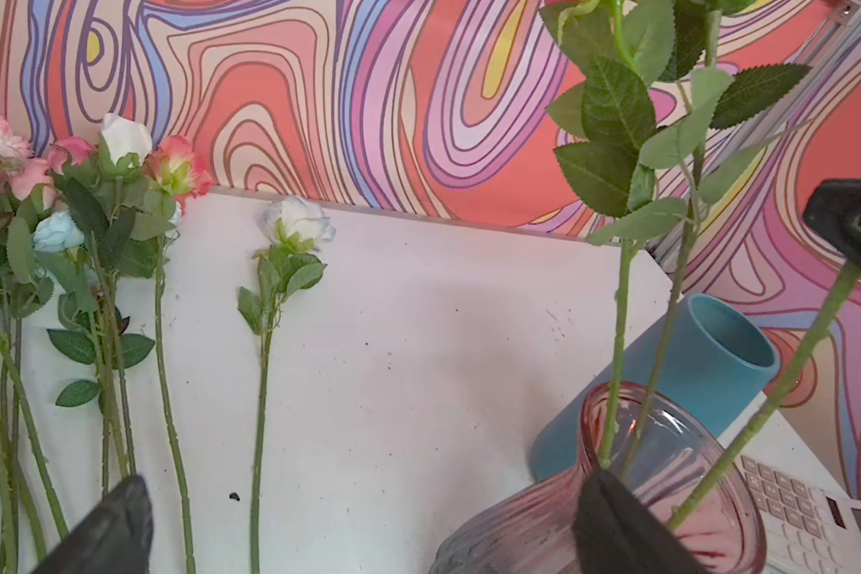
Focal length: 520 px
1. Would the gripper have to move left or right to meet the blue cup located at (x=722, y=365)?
Right.
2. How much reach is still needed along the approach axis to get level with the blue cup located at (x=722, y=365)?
21.9 cm.
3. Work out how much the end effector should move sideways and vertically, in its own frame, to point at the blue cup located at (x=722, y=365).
Right by 25.6 cm, then down by 16.9 cm.
